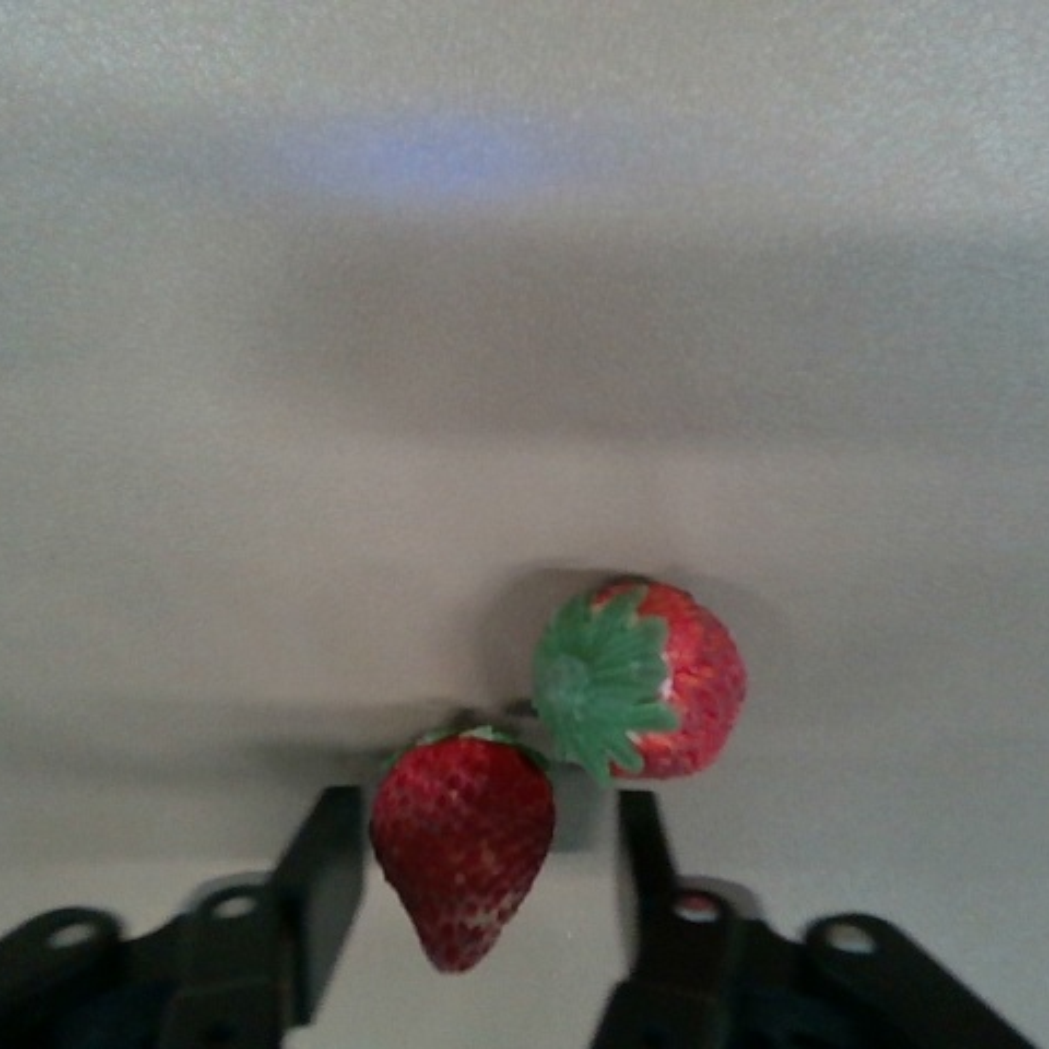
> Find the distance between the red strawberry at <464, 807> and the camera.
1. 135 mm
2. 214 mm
1
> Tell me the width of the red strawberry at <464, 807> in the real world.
30 mm.
